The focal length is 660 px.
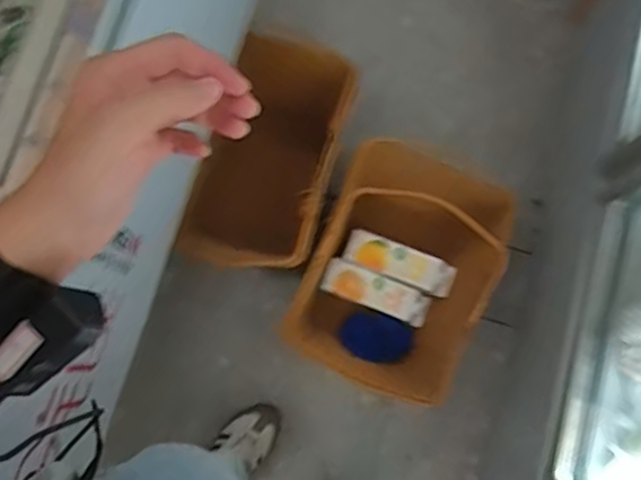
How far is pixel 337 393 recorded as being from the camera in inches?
59.26

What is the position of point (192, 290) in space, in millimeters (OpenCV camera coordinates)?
(-284, 111, 1457)

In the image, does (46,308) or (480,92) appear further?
(480,92)

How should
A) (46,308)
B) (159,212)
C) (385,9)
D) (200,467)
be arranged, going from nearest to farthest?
(46,308), (200,467), (159,212), (385,9)

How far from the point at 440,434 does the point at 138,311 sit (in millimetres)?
763

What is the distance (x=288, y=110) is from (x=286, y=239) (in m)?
0.280

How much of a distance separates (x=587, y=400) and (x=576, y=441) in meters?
0.066

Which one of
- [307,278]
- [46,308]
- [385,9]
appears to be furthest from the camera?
[385,9]

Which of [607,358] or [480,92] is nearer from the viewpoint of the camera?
[607,358]

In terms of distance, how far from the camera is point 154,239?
3.492ft

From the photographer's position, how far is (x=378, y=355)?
1430mm

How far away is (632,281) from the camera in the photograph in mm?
1038

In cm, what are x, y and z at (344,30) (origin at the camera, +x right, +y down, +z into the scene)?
(6.2, -53.5, 168.2)

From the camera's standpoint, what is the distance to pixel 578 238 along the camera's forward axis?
44.95 inches

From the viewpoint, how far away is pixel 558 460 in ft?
3.372

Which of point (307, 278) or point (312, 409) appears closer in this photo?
point (307, 278)

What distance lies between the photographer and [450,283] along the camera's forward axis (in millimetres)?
1406

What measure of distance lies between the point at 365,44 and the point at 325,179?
566 millimetres

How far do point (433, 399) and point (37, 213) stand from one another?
106.9 centimetres

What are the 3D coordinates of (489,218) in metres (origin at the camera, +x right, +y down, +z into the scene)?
(0.347, -0.045, 1.352)

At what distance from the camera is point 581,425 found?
1029mm

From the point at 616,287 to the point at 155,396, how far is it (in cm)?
95.0

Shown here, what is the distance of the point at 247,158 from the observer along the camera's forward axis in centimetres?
139.8
